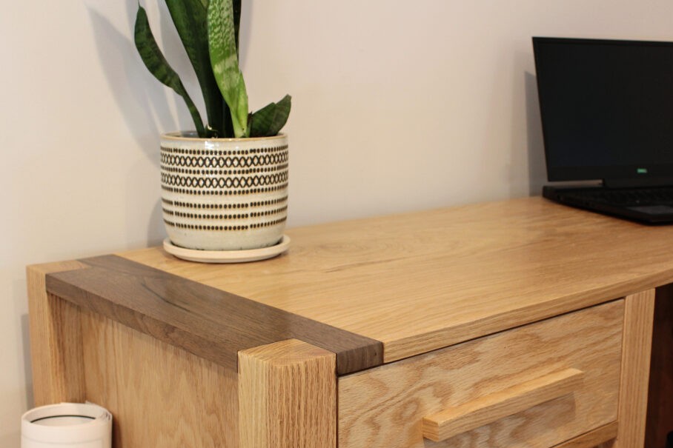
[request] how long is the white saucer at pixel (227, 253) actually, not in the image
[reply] It's about 15 cm long.
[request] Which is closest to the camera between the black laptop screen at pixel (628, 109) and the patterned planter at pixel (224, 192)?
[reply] Pretty sure it's the patterned planter.
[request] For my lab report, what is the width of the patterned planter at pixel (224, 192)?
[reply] Close to 15 cm.
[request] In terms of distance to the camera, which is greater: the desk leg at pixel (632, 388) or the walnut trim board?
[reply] Farther: the desk leg
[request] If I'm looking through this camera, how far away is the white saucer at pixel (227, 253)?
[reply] Close to 146 cm.
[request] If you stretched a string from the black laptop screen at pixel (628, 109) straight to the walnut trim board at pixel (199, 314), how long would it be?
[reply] The distance is about 103 cm.
